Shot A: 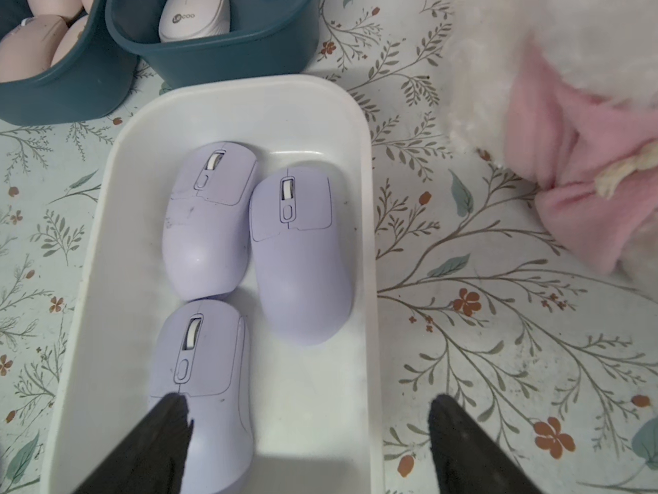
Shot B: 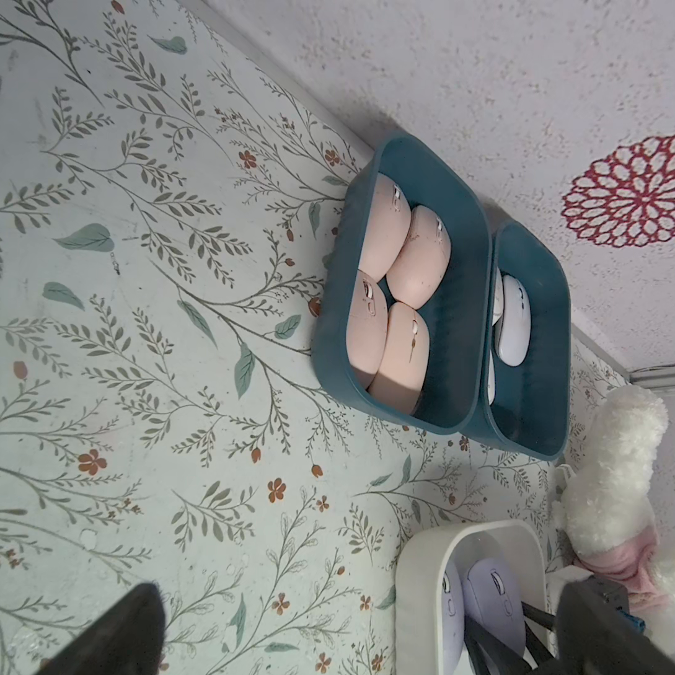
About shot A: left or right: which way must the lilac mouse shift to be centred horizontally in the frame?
Right

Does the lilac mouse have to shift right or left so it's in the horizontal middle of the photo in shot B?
Left

